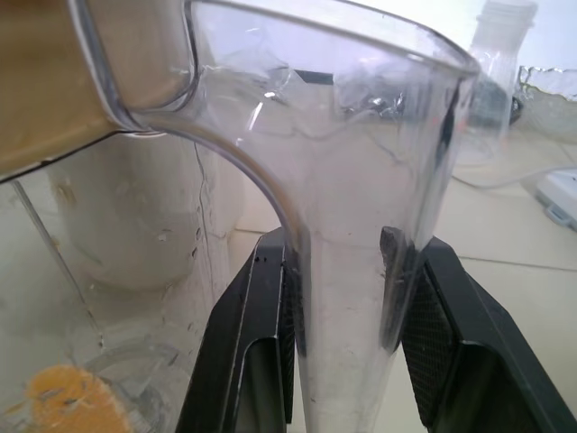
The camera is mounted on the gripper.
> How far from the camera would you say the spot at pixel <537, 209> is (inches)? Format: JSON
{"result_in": 13.9}
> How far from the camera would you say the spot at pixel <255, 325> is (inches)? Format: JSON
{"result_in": 2.4}
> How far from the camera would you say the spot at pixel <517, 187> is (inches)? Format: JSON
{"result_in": 15.1}
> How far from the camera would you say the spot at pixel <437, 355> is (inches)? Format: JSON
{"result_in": 2.4}
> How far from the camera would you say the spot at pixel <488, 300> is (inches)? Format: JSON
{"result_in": 2.6}
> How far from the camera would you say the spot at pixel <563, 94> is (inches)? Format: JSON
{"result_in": 18.2}
